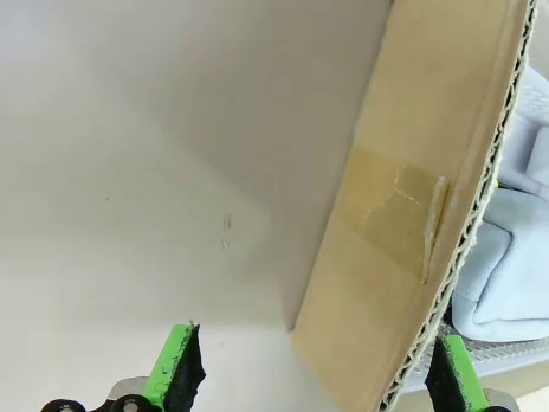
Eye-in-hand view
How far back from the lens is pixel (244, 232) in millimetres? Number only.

266

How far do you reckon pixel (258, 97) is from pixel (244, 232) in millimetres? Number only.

83

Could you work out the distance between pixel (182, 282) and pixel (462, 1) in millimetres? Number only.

226

